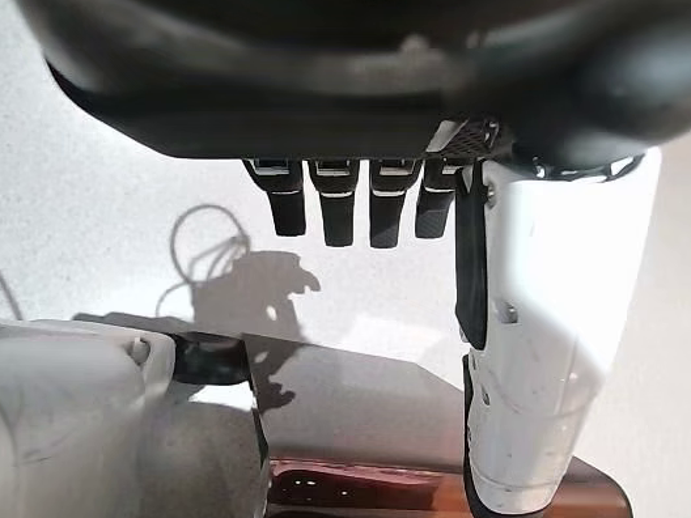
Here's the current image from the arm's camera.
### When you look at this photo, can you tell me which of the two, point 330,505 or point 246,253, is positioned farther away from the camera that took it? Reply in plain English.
It's point 246,253.

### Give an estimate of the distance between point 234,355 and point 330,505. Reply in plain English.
Around 0.375 m.

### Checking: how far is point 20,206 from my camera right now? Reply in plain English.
Depth: 0.534 m.

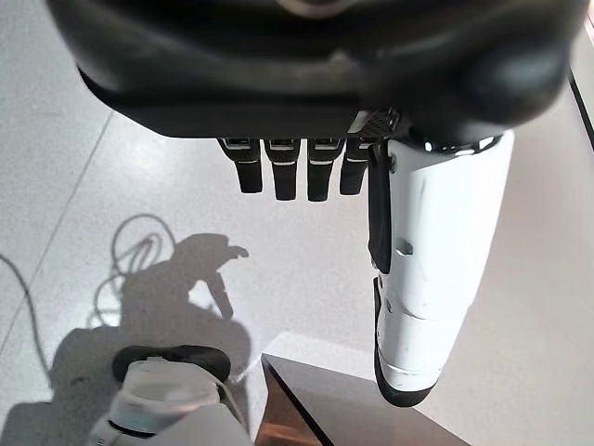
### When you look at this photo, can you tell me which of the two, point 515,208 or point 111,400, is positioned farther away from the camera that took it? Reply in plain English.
It's point 515,208.

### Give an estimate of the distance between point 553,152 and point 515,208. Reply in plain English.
Around 0.472 m.

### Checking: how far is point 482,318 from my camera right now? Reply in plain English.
Depth: 0.849 m.

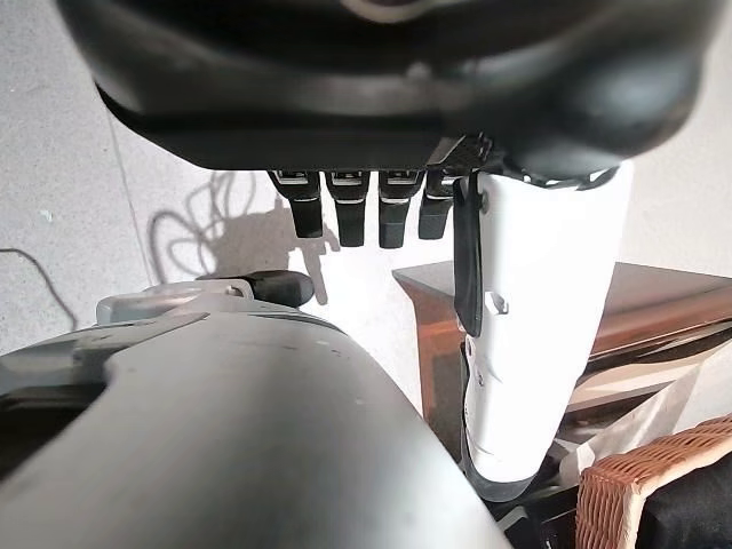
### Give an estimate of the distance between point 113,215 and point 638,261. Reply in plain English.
Around 0.966 m.

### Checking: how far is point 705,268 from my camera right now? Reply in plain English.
Depth: 0.839 m.

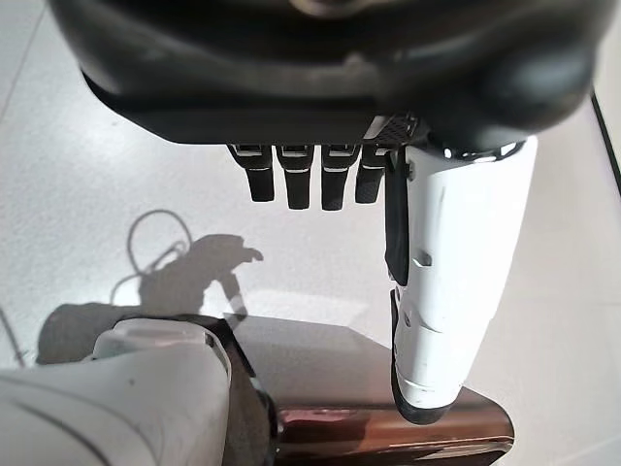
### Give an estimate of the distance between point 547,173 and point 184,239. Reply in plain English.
Around 1.257 m.

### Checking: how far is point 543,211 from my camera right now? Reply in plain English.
Depth: 1.090 m.

